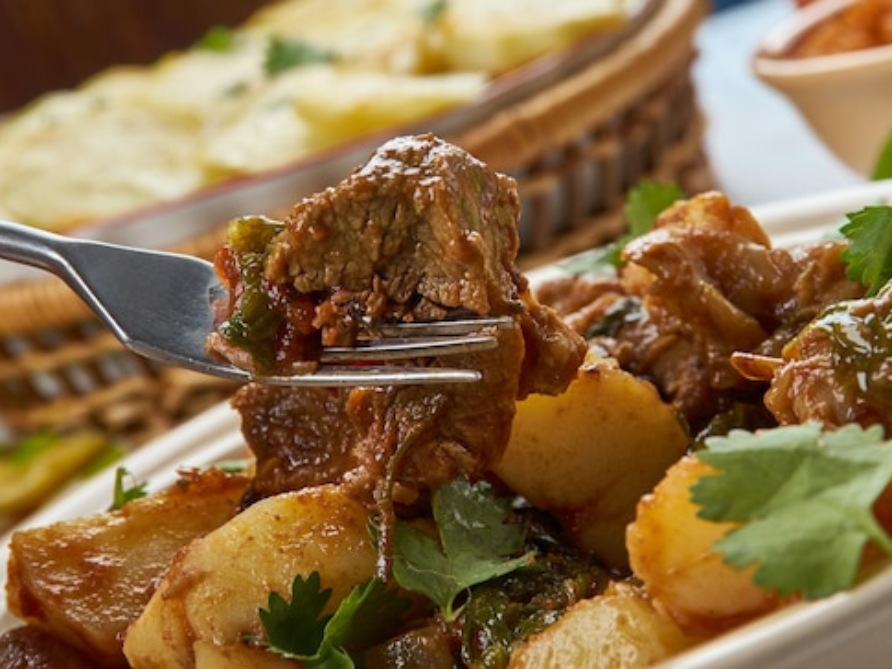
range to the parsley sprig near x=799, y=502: 329 millimeters
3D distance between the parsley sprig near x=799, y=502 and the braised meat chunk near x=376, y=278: 91 millimeters
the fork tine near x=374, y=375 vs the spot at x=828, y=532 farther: The fork tine near x=374, y=375
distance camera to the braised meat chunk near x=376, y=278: 376 millimeters
